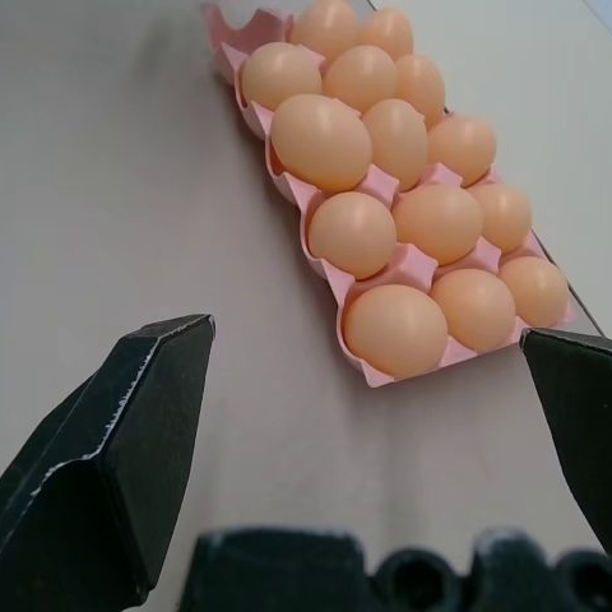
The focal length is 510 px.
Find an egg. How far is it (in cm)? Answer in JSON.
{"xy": [395, 328], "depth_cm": 20.0}
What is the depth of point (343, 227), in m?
0.21
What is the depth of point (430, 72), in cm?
28.9
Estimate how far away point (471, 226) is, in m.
0.24
